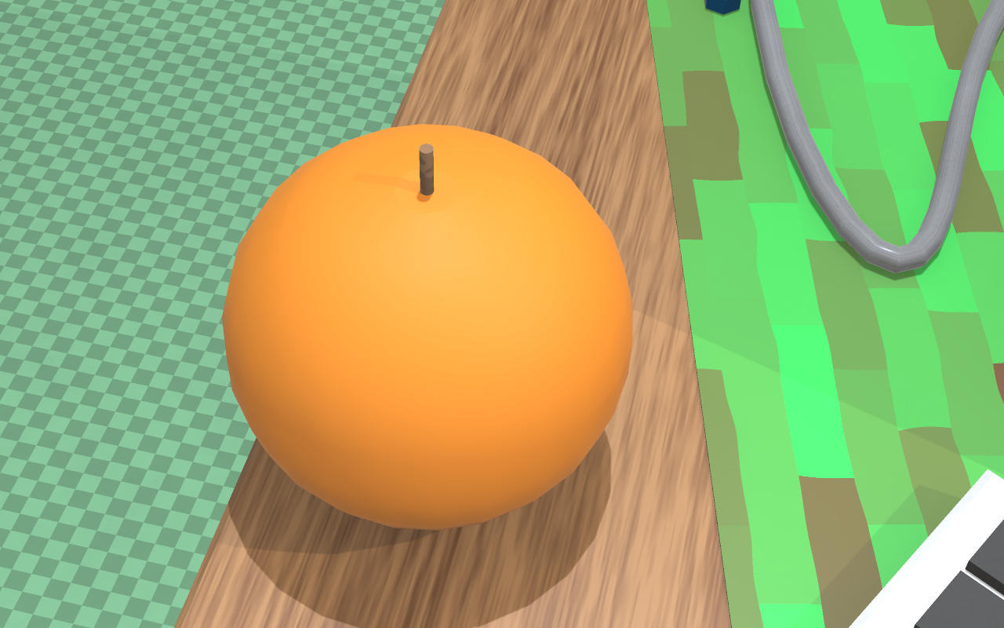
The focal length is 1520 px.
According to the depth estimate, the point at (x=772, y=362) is 346 mm from the camera.
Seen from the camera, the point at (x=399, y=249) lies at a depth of 267 mm.
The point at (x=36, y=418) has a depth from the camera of 1376 mm.
